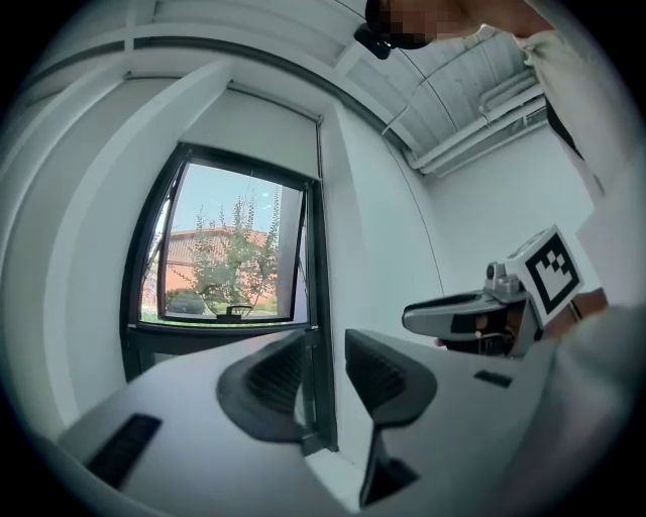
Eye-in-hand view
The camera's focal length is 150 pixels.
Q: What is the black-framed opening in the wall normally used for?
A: Letting in light and fresh air
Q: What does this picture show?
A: A fisheye view from a gripper in a white room, with a black-framed window looking out on greenery, and a person at the upper right above a device with a black and white marker.
Q: I want to know how far the pale covering located at (256,121) is from the camera. No need to be exact.
A: Roughly 25 in from the viewpoint.
Q: Identify whichever of pixel (357,269) and pixel (400,269) lies farther from the camera.
A: Pixel (400,269) sits farther back.
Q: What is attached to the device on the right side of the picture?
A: A white cube with a black and white square marker is attached to the device on the right.
Q: For this image, is the camera closer to pixel (318,170) or not, when compared with pixel (363,177)? True or false?
A: false
